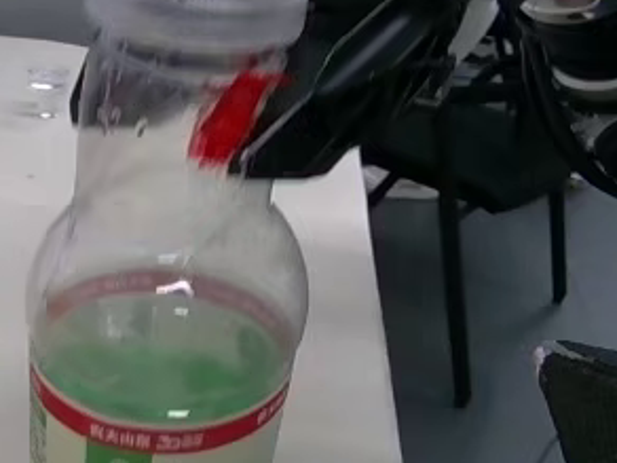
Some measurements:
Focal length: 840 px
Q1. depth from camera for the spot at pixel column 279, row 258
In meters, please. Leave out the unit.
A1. 0.177

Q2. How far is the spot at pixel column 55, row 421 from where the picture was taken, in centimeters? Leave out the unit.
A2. 17.6

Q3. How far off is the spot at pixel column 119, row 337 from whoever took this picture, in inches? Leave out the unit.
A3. 6.6

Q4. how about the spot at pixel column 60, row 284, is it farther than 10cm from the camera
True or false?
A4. True.

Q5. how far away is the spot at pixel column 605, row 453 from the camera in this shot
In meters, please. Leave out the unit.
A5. 0.090

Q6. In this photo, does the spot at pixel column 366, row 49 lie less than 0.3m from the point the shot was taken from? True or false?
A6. True.

